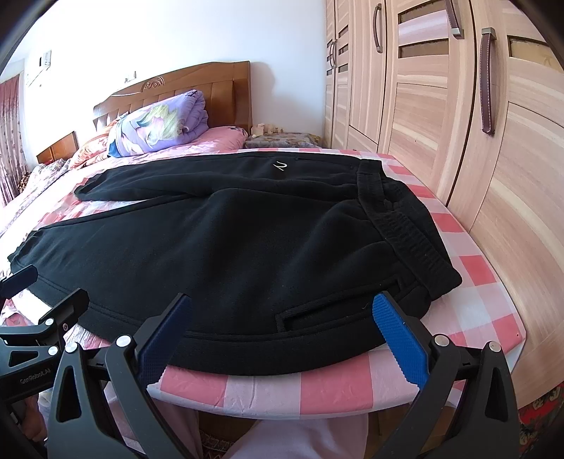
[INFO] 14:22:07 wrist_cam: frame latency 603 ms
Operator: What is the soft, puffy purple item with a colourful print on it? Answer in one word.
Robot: Pillow
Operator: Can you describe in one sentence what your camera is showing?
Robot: A black long-sleeved garment is spread out on a pink and white checked surface in a bedroom, with black and blue grippers in front of it and tall wooden cupboards on the right.
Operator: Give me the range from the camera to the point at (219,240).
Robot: Maybe 0.240 m.
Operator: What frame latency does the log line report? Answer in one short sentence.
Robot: The reported frame latency is 603 ms.
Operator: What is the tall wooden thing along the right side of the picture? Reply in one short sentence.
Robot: It is a wardrobe with light wooden doors.
